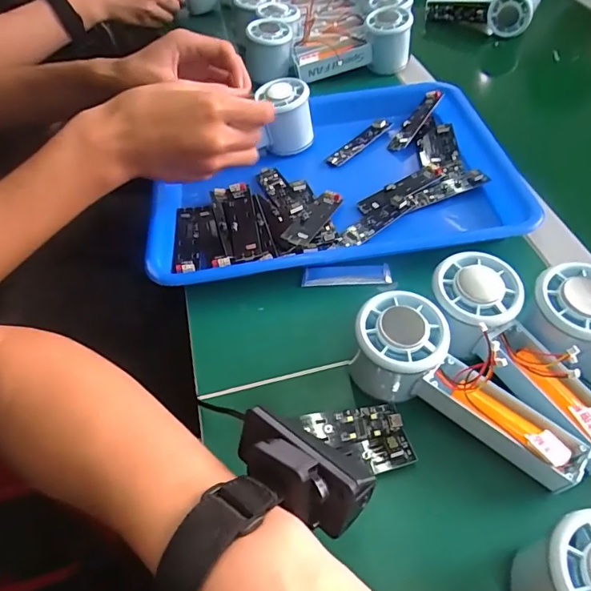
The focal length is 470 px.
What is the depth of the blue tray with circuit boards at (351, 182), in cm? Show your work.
Endpoints: (145, 250), (533, 194)
Actual span: about 39.1 cm
Span in pixels = sqrt((533 - 145)^2 + (250 - 194)^2) = 392 px
Depth = focal length * actual span / span in pixels = 470 * 39.1 / 392 = 46.9 cm
